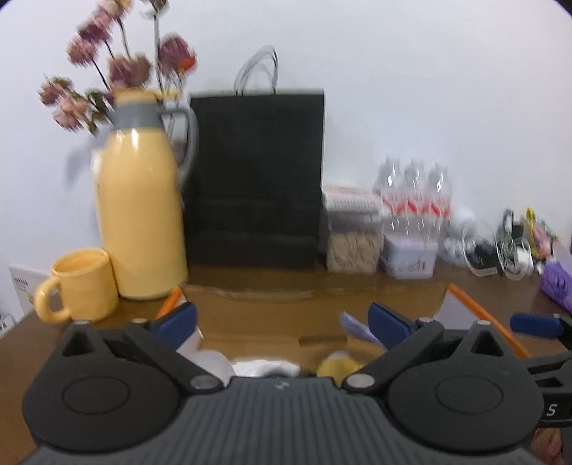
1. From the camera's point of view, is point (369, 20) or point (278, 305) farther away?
point (369, 20)
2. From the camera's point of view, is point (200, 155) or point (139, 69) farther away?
point (200, 155)
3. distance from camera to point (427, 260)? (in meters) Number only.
0.470
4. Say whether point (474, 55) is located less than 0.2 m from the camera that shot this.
No.
